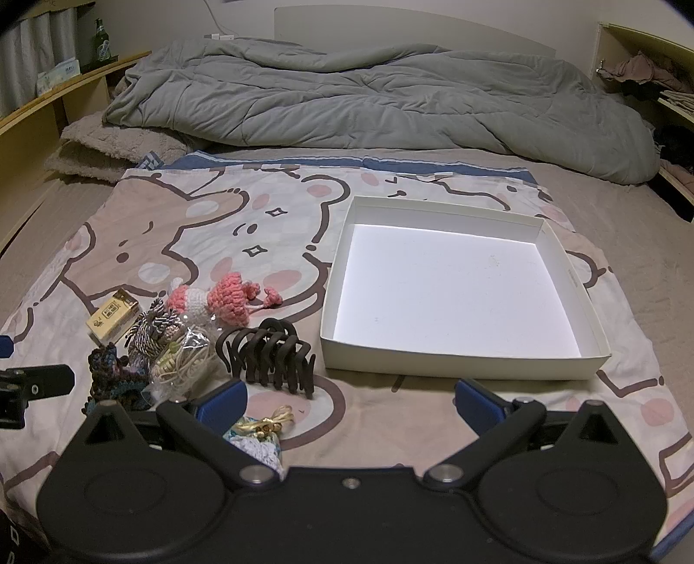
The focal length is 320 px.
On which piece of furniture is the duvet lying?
On the bed.
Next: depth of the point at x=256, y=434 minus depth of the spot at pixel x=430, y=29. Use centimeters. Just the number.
-63.8
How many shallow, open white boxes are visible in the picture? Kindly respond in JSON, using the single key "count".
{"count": 1}
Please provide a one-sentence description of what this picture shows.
A black gripper is positioned over a bed covered with a cartoon-print sheet, on which a cluster of small items lies beside an empty, shallow white box, with a grey duvet bunched up behind them.
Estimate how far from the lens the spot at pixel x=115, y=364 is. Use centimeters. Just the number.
23.6
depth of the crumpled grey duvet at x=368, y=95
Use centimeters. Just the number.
76.0
